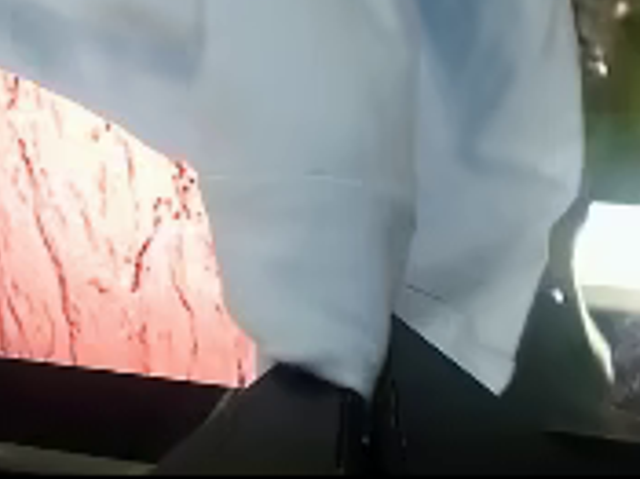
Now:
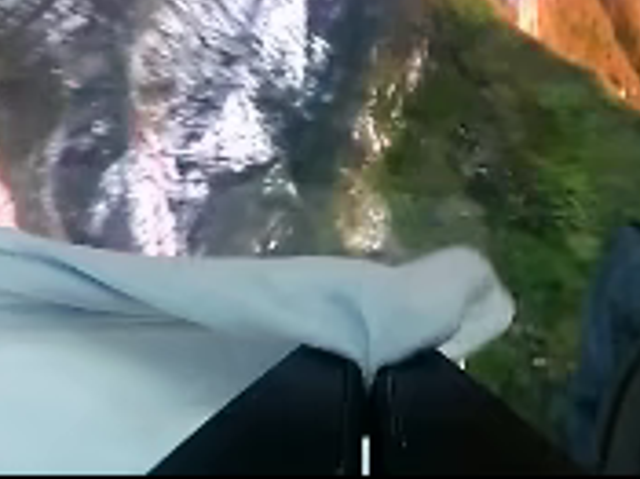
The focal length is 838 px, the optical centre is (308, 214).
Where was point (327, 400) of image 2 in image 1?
on the gripper
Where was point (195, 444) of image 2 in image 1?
on the gripper
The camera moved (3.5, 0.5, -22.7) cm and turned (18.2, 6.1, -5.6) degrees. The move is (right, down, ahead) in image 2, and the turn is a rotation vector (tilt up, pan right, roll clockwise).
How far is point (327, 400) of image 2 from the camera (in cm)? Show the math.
Same point in image 1: it moves with the camera, so can't triangulate
Depth by eye ~ 12.2 cm
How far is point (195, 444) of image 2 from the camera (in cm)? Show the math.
Same point in image 1: it moves with the camera, so can't triangulate
Depth by eye ~ 10.7 cm
